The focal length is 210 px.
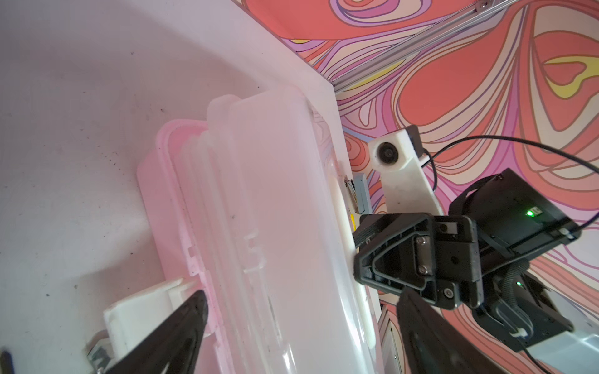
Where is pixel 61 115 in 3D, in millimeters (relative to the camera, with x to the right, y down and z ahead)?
(-186, -50, 162)

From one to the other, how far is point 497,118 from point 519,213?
1.682 feet

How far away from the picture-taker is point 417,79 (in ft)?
2.091

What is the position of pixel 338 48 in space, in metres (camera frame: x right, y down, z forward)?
(0.105, -0.365, 0.602)

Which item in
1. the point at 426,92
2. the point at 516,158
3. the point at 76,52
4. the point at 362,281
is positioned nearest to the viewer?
the point at 362,281

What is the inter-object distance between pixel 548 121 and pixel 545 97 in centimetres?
5.4

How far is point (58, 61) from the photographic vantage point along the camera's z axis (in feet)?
0.546

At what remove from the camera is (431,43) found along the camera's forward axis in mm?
614

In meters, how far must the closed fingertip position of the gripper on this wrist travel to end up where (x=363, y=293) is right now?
0.078

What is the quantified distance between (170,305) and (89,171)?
120 mm

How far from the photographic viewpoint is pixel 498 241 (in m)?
0.194

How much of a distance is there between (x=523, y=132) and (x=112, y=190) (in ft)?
2.600

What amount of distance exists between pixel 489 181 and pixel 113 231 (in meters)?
0.346

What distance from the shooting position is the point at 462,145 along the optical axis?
57.9 centimetres

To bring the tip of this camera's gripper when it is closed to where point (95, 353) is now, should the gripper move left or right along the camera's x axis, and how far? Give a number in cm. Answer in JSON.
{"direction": "left", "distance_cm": 14.8}

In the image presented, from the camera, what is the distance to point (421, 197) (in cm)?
19.4

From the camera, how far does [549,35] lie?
489 mm

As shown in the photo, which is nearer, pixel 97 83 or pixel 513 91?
pixel 97 83

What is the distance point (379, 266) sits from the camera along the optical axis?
0.526ft

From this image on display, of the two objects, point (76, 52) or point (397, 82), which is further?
point (397, 82)

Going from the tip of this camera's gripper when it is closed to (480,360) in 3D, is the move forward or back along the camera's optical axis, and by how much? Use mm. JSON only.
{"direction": "back", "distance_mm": 36}

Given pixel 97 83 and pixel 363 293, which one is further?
pixel 97 83

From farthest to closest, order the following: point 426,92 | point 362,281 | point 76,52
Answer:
point 426,92 > point 76,52 > point 362,281

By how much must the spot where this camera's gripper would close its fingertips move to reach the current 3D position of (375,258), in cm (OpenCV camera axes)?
(5.5, 0.0, 5.8)

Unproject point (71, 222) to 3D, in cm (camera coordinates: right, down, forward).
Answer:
(-17.0, 2.7, 15.4)

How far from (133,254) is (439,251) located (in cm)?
25.9

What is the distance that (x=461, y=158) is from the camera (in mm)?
582
